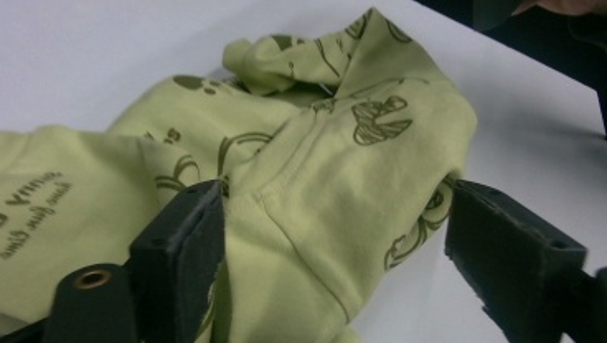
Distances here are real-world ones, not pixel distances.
* **line length the spot at pixel column 378, row 30 to the spot at pixel column 175, row 287:** 234 millimetres
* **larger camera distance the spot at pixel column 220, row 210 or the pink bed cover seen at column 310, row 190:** Not in the image
* **garment (x, y):** column 319, row 182
